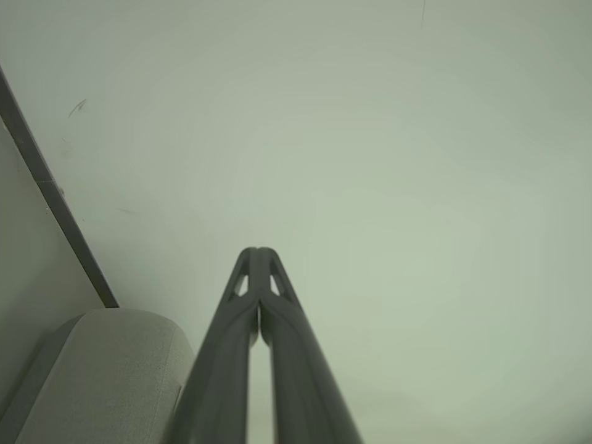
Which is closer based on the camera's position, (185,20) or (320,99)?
(185,20)

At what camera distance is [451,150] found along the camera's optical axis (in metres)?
0.766

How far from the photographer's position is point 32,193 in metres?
0.679

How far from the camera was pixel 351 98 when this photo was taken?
0.689m

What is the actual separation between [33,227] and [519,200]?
1.281m

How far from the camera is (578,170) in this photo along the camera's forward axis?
0.760m

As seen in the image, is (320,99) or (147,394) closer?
(147,394)

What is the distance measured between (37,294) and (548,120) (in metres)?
1.323

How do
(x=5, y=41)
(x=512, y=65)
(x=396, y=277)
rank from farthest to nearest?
(x=396, y=277)
(x=512, y=65)
(x=5, y=41)

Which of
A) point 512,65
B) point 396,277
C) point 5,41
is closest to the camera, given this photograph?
point 5,41

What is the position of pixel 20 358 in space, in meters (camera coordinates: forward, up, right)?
(0.602, -0.319, -0.640)

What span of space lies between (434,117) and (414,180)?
0.503 ft

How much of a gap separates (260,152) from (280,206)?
0.501 ft

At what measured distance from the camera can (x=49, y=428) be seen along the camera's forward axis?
0.470 metres

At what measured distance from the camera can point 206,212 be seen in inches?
30.39

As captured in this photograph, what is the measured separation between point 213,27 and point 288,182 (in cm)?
36.5

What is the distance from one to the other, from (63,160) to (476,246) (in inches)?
44.66

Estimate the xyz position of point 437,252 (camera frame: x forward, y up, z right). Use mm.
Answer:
(920, -91, 414)

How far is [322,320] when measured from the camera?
100.2 centimetres

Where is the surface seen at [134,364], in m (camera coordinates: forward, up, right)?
(0.608, -0.314, -0.352)

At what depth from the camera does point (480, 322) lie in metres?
1.005

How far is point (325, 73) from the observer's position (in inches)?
26.00

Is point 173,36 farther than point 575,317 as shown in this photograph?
No
